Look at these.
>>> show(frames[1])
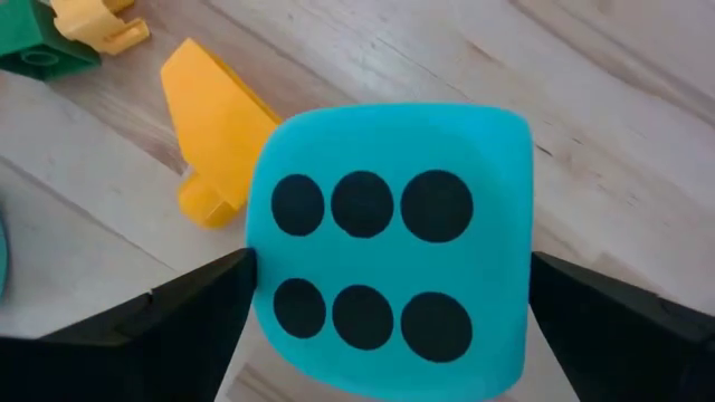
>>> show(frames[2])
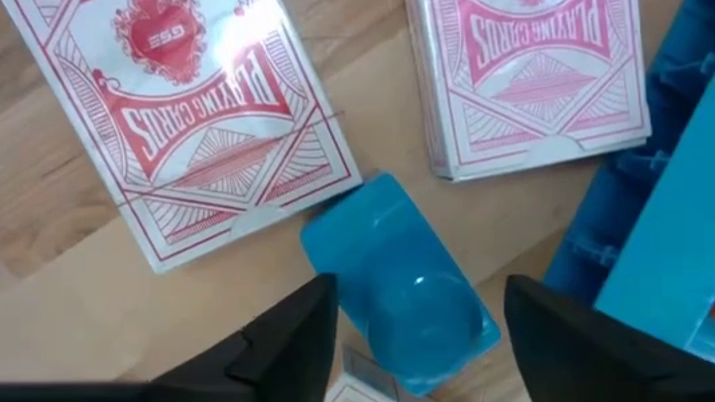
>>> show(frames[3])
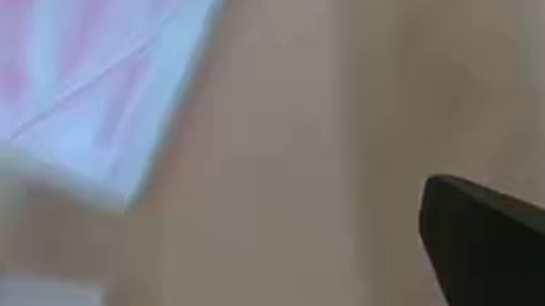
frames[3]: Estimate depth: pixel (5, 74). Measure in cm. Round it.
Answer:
Pixel (5, 74) sits about 12 centimetres away.
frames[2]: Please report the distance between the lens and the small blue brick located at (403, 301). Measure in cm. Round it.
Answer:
Its depth is about 10 centimetres.
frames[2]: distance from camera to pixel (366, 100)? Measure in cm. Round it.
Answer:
Maybe 14 centimetres.
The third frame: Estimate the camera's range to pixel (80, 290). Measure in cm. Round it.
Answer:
It's about 14 centimetres away.
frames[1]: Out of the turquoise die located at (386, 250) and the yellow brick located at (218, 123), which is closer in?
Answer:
The turquoise die, it seems.
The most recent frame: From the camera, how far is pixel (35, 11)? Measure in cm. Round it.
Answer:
I'd say 12 centimetres.
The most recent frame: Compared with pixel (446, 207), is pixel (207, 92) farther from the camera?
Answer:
yes
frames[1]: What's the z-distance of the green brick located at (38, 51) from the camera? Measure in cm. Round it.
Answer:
15 centimetres from the camera.
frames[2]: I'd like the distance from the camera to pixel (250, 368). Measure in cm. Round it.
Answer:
Maybe 6 centimetres.
